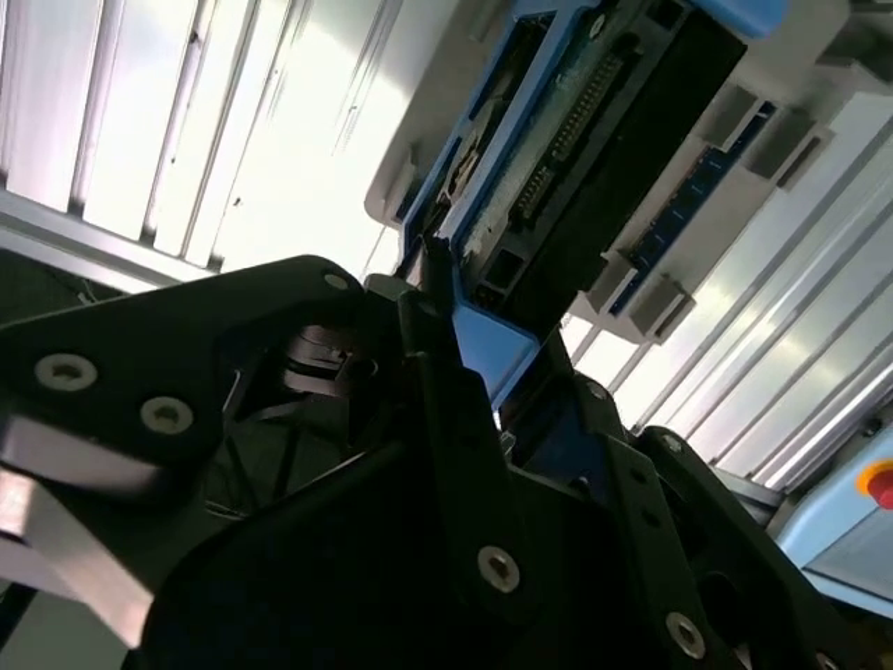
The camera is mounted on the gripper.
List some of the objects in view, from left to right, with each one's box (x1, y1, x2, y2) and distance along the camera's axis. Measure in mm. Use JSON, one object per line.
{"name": "blue electronic device", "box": [777, 429, 893, 618], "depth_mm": 440}
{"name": "red emergency stop button", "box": [866, 469, 893, 509], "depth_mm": 397}

